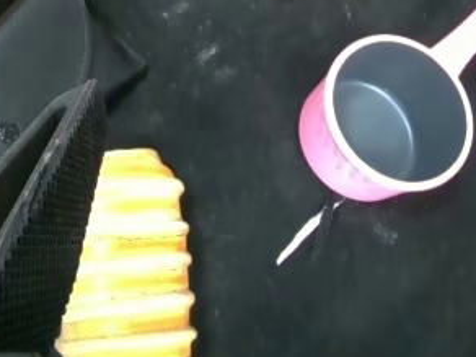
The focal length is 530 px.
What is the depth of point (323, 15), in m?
0.349
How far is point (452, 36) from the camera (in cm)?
30.4
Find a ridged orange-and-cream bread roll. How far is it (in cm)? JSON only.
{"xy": [127, 333], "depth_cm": 22.6}
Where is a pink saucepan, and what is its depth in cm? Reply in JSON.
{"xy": [385, 116], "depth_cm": 33.3}
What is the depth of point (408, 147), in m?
0.329
